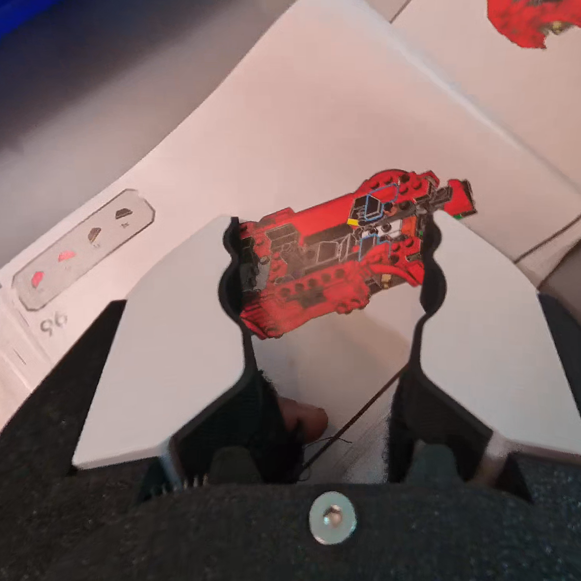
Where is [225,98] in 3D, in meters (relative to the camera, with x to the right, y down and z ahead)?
(-0.025, -0.077, 0.151)

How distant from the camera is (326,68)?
0.474 ft

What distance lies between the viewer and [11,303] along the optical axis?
0.168 meters

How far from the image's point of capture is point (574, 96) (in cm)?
13.2

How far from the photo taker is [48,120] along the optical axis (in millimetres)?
162

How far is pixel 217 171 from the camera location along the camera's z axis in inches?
6.01

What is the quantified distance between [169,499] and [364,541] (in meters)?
0.026

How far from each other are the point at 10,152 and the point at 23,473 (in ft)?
0.478

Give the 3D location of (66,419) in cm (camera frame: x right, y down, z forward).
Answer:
(-3.6, 2.0, 7.4)

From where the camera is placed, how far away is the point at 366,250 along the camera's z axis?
145 millimetres

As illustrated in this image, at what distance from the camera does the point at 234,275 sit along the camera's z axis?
0.103m

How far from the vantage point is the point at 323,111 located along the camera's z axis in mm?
145

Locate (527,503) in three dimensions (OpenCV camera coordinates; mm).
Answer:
(31, 27, 52)

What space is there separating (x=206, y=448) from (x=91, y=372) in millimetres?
27

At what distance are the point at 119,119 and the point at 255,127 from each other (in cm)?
5.5

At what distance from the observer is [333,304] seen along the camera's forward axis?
0.484 feet
